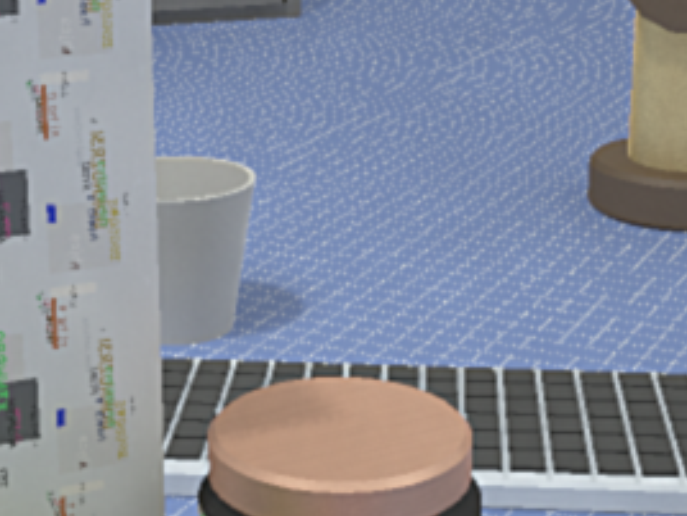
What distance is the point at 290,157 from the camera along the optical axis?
1284 millimetres

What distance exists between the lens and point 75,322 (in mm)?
446

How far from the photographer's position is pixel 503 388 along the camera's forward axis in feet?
2.71

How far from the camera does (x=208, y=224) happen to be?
35.13 inches

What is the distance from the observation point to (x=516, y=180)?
1227 mm

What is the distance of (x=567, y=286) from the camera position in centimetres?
101.4

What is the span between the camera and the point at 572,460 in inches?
29.49
